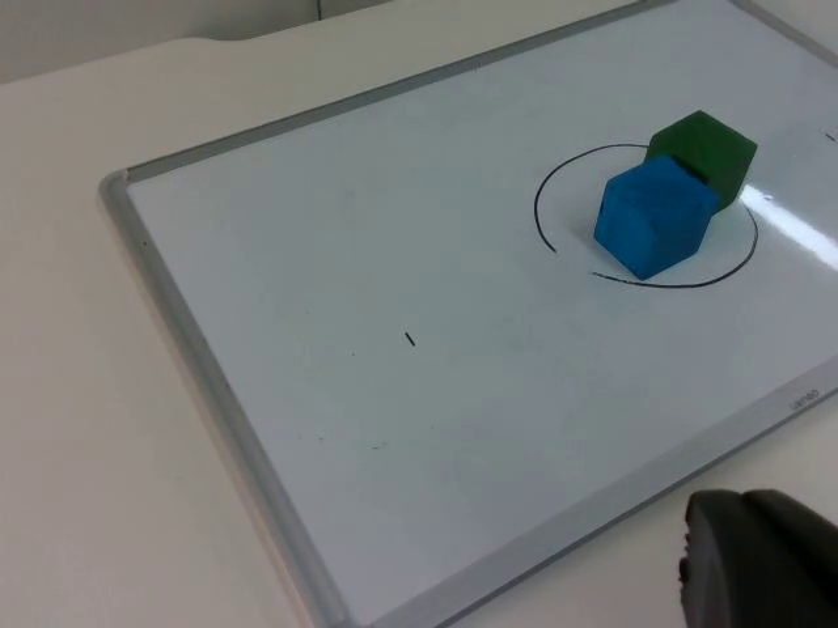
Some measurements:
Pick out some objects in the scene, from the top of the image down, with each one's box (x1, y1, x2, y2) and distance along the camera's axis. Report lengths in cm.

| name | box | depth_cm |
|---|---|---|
| whiteboard | [103, 0, 838, 627] | 45.1 |
| green cube | [646, 111, 757, 211] | 51.2 |
| blue cube | [594, 156, 720, 280] | 47.8 |

